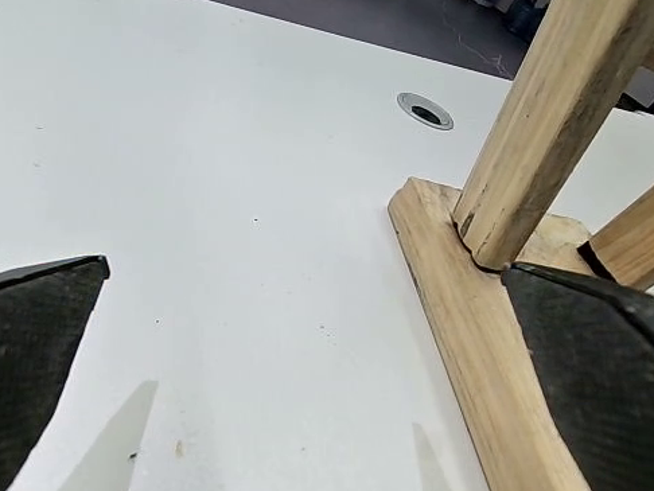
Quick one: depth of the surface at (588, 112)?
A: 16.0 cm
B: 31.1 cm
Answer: A
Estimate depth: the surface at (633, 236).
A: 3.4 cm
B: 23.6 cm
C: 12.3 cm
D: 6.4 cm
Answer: B
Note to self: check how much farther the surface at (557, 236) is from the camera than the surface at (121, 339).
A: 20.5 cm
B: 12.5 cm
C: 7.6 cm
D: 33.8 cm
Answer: B
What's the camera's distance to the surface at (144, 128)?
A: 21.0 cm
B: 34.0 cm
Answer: A
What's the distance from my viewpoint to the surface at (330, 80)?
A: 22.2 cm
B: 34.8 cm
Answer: B
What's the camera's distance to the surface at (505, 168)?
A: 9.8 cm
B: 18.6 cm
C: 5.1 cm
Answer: B
